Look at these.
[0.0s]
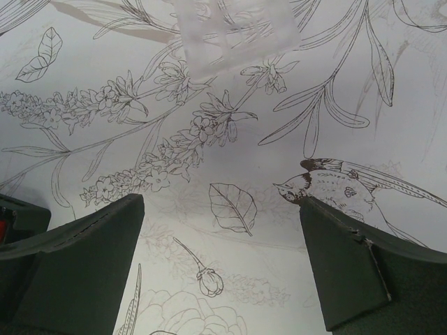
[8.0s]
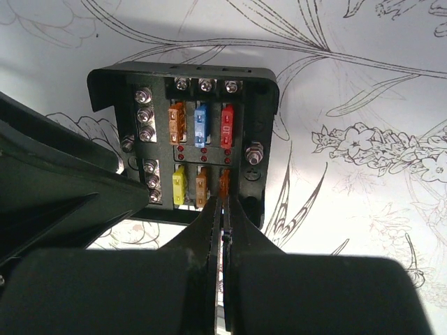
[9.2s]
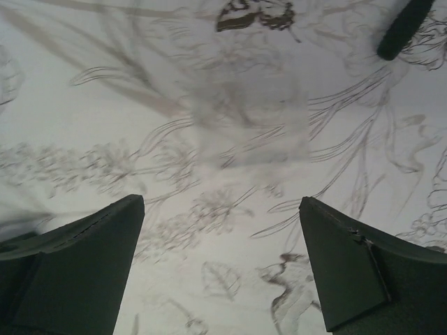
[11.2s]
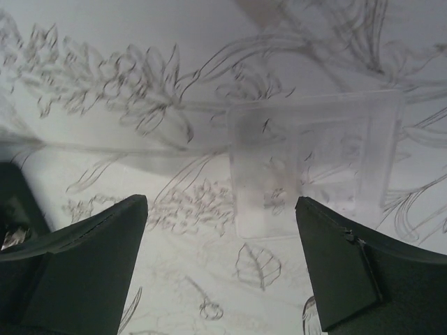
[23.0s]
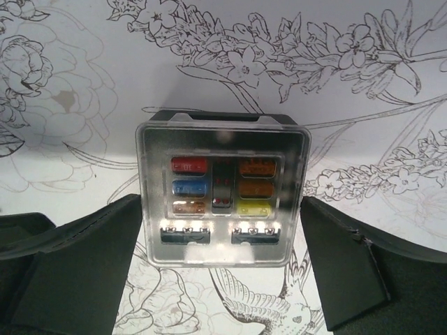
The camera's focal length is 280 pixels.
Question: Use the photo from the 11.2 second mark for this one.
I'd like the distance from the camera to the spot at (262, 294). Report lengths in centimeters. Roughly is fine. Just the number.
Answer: 22

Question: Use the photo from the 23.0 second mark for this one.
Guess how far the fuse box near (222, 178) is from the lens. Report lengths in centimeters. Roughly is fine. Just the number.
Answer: 14

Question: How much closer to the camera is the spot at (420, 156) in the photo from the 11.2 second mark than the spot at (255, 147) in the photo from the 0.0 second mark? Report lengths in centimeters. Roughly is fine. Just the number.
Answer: 5

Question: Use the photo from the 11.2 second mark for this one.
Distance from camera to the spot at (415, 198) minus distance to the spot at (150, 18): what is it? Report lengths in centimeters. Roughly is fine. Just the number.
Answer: 5

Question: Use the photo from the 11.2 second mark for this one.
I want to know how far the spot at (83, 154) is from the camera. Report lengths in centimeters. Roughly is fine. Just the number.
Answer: 16

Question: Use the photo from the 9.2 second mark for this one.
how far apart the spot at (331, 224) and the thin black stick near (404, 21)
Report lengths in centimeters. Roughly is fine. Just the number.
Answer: 18

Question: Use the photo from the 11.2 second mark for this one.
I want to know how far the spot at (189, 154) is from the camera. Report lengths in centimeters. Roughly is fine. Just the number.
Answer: 16

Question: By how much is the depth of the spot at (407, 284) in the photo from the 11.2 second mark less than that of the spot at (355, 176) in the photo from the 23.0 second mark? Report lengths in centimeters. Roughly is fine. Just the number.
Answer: 12

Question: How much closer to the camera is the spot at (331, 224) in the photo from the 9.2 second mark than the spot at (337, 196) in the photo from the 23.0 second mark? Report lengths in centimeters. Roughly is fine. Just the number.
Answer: 8

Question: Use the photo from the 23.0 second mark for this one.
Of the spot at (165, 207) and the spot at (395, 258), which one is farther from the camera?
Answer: spot at (165, 207)

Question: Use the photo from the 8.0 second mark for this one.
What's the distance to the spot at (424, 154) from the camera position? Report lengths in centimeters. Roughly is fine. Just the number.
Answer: 15

